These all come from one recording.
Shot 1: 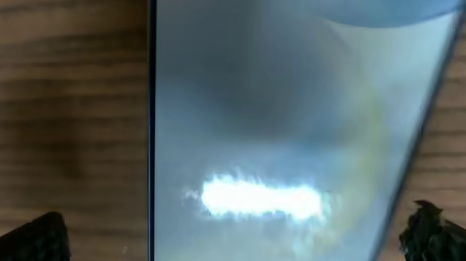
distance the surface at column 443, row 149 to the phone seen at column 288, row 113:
5.0 cm
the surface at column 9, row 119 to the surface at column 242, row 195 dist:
7.7 cm
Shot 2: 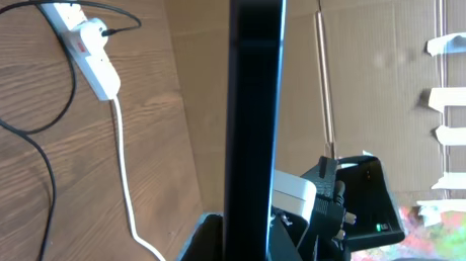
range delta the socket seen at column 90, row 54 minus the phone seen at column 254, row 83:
47.9 cm
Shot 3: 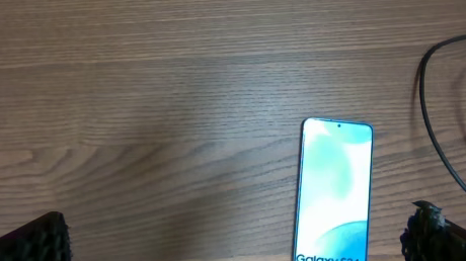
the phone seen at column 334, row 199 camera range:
34.6 cm
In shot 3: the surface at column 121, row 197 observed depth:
34.1 cm
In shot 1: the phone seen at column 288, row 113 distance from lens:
9.7 cm
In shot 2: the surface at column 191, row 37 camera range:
99.3 cm
